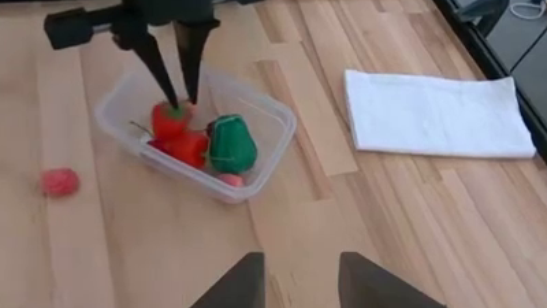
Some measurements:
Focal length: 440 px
How much distance separates the camera from the spot at pixel <510, 19>?
Somewhere near 225.7 cm.
Seen from the camera, which is farther off, the spot at pixel <107, 234> or the spot at pixel <291, 21>?
The spot at pixel <291, 21> is farther.
Camera-to-spot at pixel <291, 290> range?
Looks like 40.0 cm.
At what distance from the camera does the spot at pixel <393, 266> appear?
The camera is 43.4 cm from the spot at pixel <393, 266>.
What distance separates the spot at pixel <207, 263> from the camera?
I'd say 40.0 cm.
